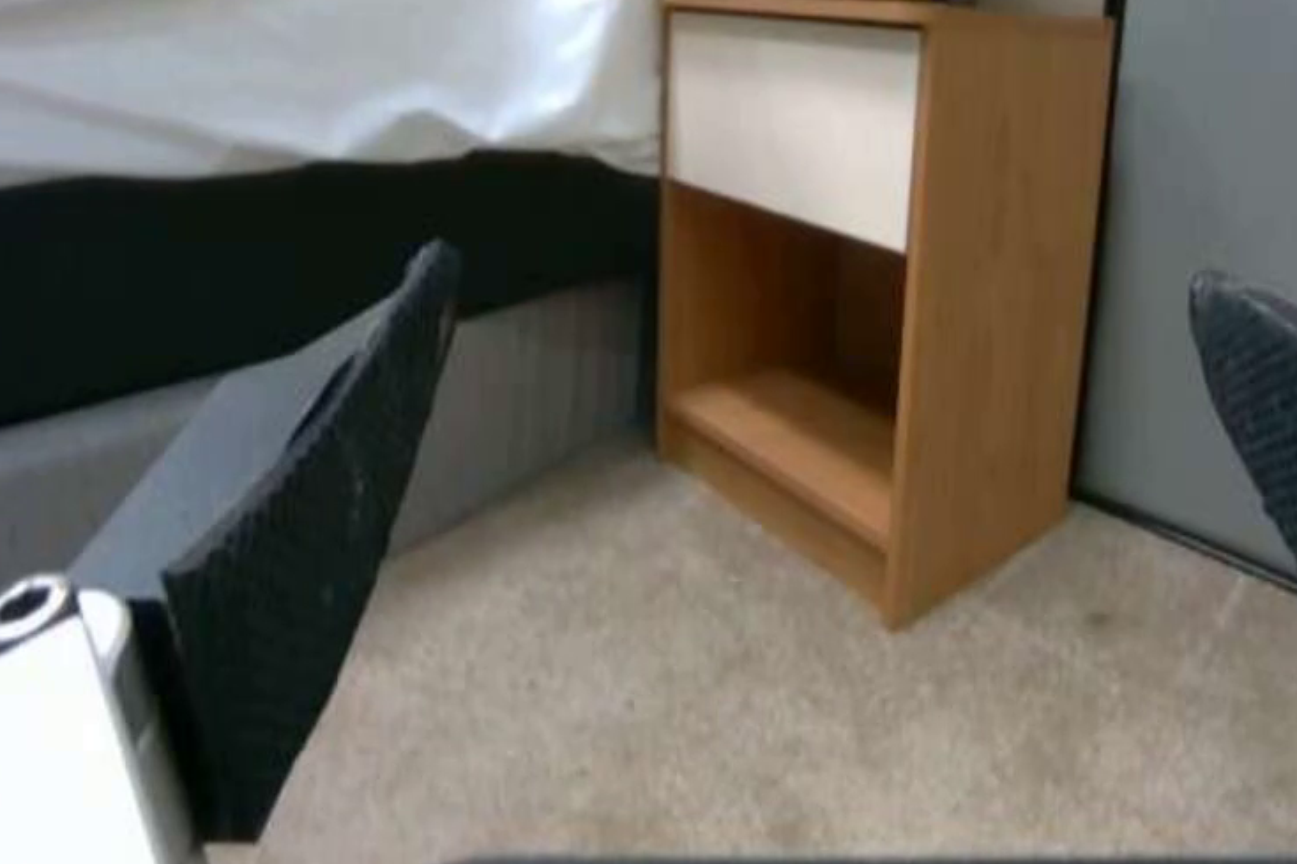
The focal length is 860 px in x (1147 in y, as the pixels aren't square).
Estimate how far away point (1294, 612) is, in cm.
85.7
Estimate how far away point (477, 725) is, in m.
0.657
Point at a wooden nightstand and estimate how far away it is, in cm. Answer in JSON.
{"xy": [882, 168], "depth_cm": 74.3}
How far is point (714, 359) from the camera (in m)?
1.085
